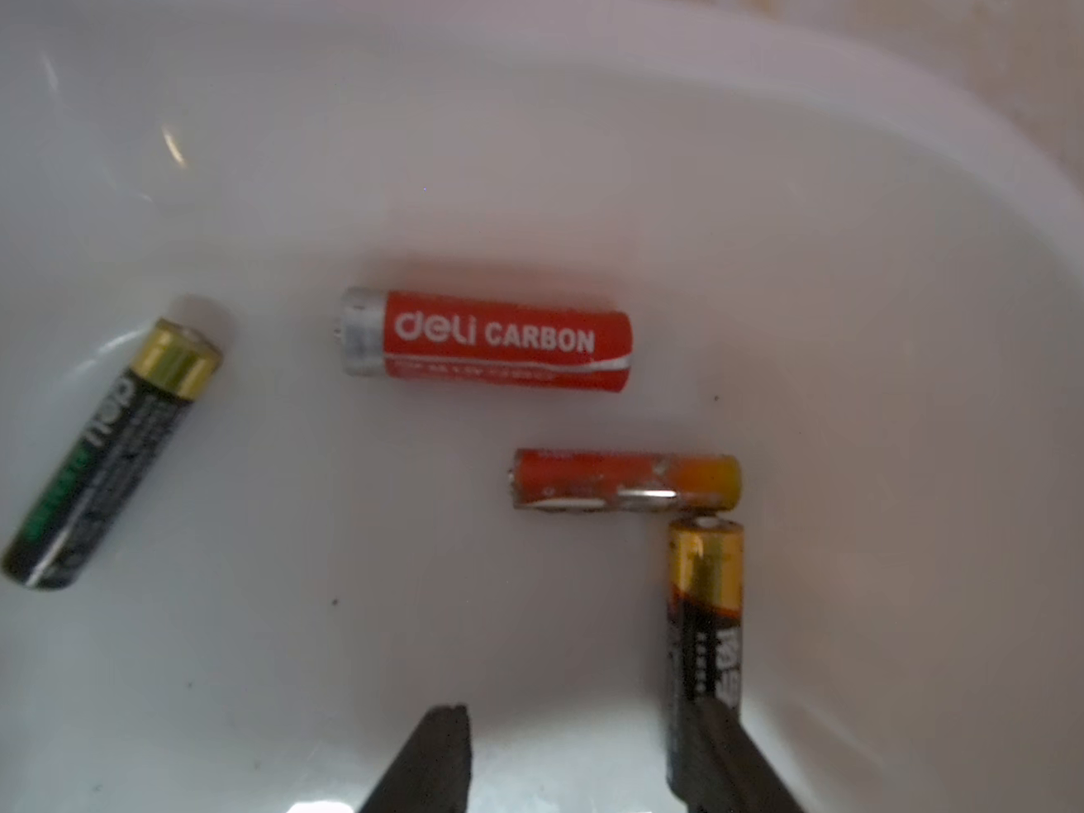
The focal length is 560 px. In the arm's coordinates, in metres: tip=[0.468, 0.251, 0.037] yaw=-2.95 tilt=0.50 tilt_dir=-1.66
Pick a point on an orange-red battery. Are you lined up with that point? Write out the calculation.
Orange-red battery: pixel (627, 480)
Going straight down, the gripper lands at: (560, 703)
Offset right in the picture ≈ 0.011 m
Offset up in the picture ≈ 0.043 m
Picture right, in the arm's axes = (cos(yaw), sin(yaw)) = (cos(-2.95), sin(-2.95)) = (-0.982, -0.190)
Picture up, in the arm's axes = (-sin(yaw), cos(yaw)) = (0.190, -0.982)
Move = offset right * picture right + offset up * picture up = 0.011 * (-0.982, -0.190) + 0.043 * (0.190, -0.982) = (-0.003, -0.044) m
Goal = tip + move = (0.468, 0.251) + (-0.003, -0.044) = (0.465, 0.207) m
Distance to move = sqrt((-0.003)^2 + (-0.044)^2) = 0.044 m
Lined up (within 0.02 m)? 0.044 >= 0.02, so no
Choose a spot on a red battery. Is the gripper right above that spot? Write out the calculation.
Red battery: pixel (486, 347)
Going straight down, the gripper lands at: (560, 703)
Offset right in the picture ≈ -0.015 m
Offset up in the picture ≈ 0.064 m
Picture right, in the arm's axes = (cos(yaw), sin(yaw)) = (cos(-2.95), sin(-2.95)) = (-0.982, -0.190)
Picture up, in the arm's axes = (-sin(yaw), cos(yaw)) = (0.190, -0.982)
Move = offset right * picture right + offset up * picture up = -0.015 * (-0.982, -0.190) + 0.064 * (0.190, -0.982) = (0.027, -0.060) m
Goal = tip + move = (0.468, 0.251) + (0.027, -0.060) = (0.495, 0.191) m
Distance to move = sqrt(0.027^2 + (-0.060)^2) = 0.066 m
Lined up (within 0.02 m)? 0.066 >= 0.02, so no
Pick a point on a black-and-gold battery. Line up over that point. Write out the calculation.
Black-and-gold battery: pixel (704, 622)
Going straight down, the gripper lands at: (560, 703)
Offset right in the picture ≈ 0.025 m
Offset up in the picture ≈ 0.019 m
Picture right, in the arm's axes = (cos(yaw), sin(yaw)) = (cos(-2.95), sin(-2.95)) = (-0.982, -0.190)
Picture up, in the arm's axes = (-sin(yaw), cos(yaw)) = (0.190, -0.982)
Move = offset right * picture right + offset up * picture up = 0.025 * (-0.982, -0.190) + 0.019 * (0.190, -0.982) = (-0.021, -0.023) m
Goal = tip + move = (0.468, 0.251) + (-0.021, -0.023) = (0.447, 0.228) m
Distance to move = sqrt((-0.021)^2 + (-0.023)^2) = 0.031 m
Lined up to begin with (within 0.02 m)? 0.031 >= 0.02, so no
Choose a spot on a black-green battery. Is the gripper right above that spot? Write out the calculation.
Black-green battery: pixel (110, 468)
Going straight down, the gripper lands at: (560, 703)
Offset right in the picture ≈ -0.074 m
Offset up in the picture ≈ 0.045 m
Picture right, in the arm's axes = (cos(yaw), sin(yaw)) = (cos(-2.95), sin(-2.95)) = (-0.982, -0.190)
Picture up, in the arm's axes = (-sin(yaw), cos(yaw)) = (0.190, -0.982)
Move = offset right * picture right + offset up * picture up = -0.074 * (-0.982, -0.190) + 0.045 * (0.190, -0.982) = (0.081, -0.030) m
Goal = tip + move = (0.468, 0.251) + (0.081, -0.030) = (0.549, 0.221) m
Distance to move = sqrt(0.081^2 + (-0.030)^2) = 0.086 m
Lined up (within 0.02 m)? 0.086 >= 0.02, so no
